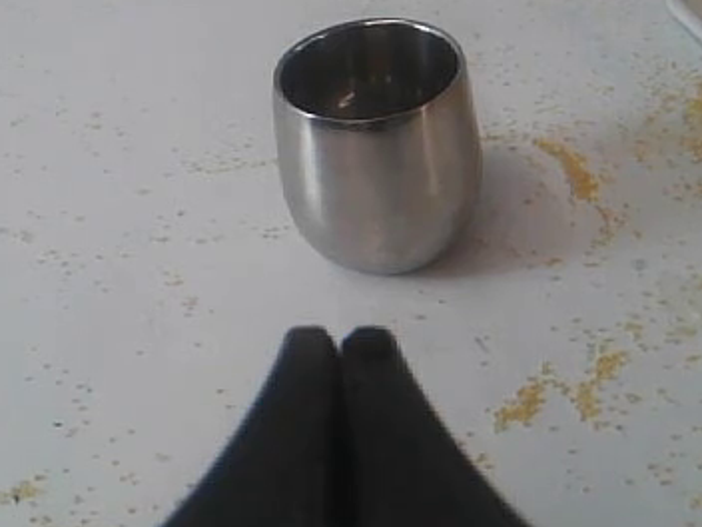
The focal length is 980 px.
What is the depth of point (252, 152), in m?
0.43
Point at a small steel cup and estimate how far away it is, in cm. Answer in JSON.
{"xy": [373, 100], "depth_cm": 36.7}
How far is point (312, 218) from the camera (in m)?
0.34
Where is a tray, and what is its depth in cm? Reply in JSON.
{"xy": [697, 0], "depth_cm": 48.3}
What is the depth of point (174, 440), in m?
0.31
